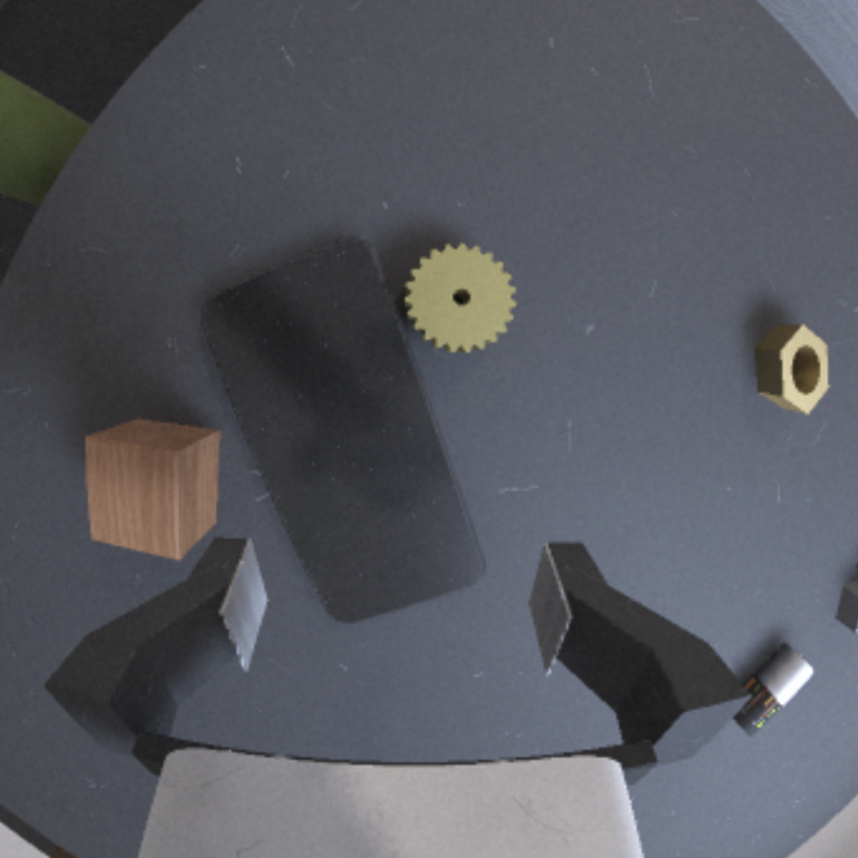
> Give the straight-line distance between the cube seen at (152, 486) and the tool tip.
9.7 centimetres
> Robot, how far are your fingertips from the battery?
27.9 centimetres
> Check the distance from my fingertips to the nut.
19.9 centimetres
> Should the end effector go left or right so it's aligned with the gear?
right
